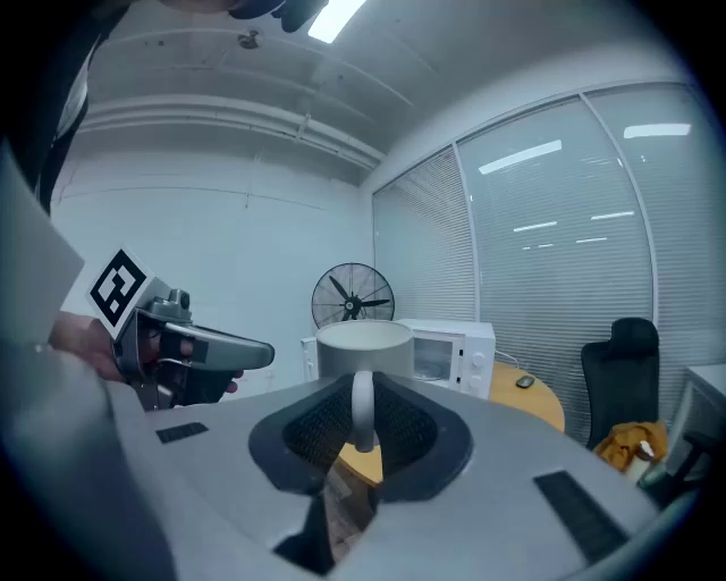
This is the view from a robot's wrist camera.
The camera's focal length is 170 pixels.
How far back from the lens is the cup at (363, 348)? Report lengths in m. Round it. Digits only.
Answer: 0.11
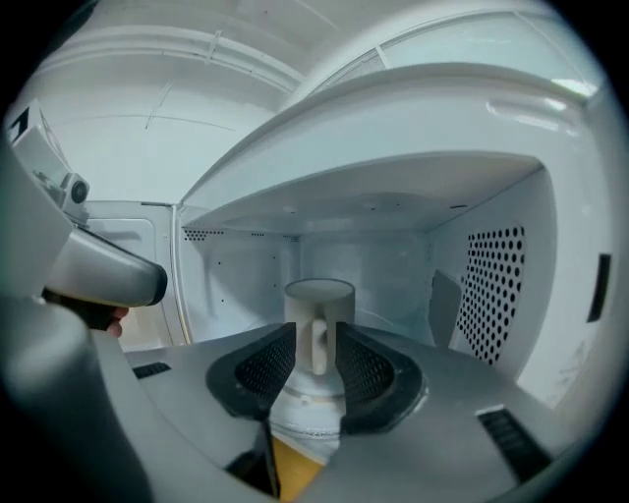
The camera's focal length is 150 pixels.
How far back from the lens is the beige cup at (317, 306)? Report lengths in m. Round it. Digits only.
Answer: 0.13
